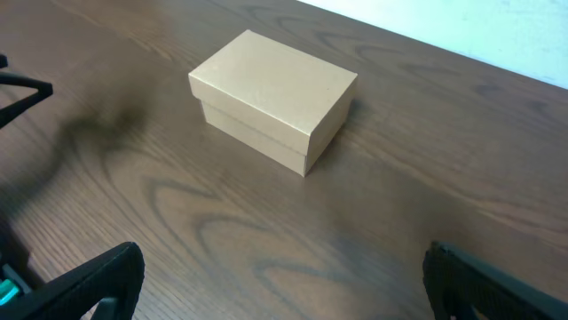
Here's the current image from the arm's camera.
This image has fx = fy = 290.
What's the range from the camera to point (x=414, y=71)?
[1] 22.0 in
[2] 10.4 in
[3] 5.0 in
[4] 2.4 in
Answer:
[1]
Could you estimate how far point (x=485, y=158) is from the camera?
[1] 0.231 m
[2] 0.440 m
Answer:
[2]
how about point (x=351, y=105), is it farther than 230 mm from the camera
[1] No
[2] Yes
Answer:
[2]
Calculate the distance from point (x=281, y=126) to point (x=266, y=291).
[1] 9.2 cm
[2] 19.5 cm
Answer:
[2]
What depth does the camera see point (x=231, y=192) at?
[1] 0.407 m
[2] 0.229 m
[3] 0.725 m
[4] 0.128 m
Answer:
[1]
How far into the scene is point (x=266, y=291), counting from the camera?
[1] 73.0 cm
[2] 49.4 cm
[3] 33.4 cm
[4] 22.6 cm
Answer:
[3]
